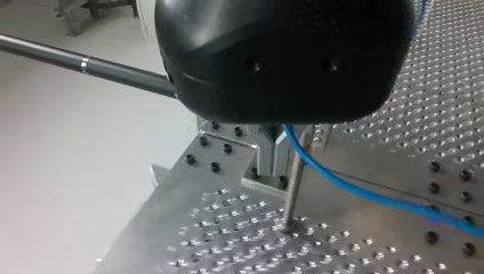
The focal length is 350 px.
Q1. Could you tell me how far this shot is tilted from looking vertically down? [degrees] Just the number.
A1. 47

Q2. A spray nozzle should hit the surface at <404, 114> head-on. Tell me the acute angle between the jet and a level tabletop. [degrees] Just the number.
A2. 90

